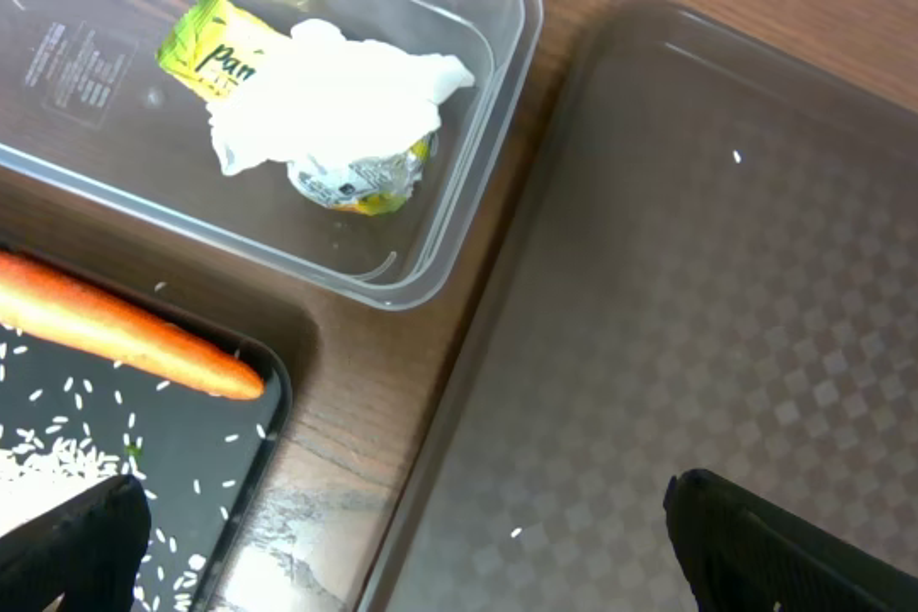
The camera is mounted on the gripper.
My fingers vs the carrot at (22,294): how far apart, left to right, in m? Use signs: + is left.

0.162

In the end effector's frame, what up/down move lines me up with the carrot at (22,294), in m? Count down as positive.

0.024

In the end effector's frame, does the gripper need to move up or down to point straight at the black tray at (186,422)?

down

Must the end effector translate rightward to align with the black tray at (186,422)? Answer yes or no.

No

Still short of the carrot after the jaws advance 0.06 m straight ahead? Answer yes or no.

Yes

